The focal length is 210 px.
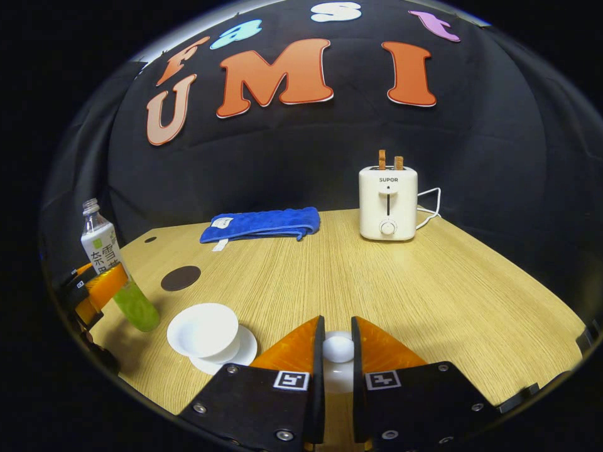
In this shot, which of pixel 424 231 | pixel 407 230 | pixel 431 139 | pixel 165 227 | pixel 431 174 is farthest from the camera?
pixel 165 227

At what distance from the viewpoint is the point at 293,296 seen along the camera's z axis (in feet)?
0.915

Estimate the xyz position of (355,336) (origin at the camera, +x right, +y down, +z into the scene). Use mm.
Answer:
(30, 77, 103)

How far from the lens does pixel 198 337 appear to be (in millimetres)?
139

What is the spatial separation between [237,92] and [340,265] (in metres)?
0.662

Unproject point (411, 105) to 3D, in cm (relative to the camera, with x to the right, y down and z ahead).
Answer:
(31.9, -43.7, 45.1)

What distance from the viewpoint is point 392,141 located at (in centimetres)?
52.9

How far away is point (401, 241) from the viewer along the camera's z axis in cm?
40.8

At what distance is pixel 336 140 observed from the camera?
0.555m

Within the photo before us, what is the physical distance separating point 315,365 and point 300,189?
610 millimetres

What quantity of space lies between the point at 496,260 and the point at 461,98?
619 mm

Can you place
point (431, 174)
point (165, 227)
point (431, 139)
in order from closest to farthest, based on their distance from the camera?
point (431, 139) → point (431, 174) → point (165, 227)

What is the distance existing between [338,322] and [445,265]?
0.222 metres

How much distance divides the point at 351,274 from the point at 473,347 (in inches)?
8.97

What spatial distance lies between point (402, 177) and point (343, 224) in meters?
0.257

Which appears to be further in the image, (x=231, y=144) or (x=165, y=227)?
(x=165, y=227)

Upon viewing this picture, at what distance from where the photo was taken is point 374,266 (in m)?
0.327

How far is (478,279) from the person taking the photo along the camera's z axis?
8.37 inches

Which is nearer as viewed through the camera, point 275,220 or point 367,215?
point 367,215

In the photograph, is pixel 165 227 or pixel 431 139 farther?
pixel 165 227

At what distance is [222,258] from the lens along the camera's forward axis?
1.417ft

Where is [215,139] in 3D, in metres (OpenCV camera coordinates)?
(-0.305, -0.329, 0.583)

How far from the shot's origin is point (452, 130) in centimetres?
45.8
